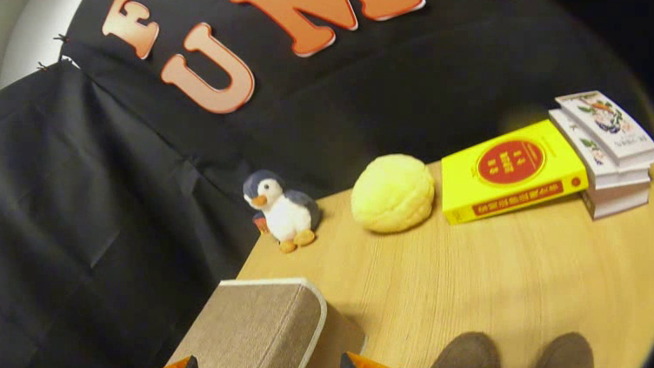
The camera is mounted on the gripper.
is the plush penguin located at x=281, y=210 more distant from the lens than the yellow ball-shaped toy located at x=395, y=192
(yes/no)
Yes.
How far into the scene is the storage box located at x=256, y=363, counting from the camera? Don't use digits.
Nine inches.
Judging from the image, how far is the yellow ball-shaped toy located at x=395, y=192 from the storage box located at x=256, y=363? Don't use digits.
Fifteen inches.
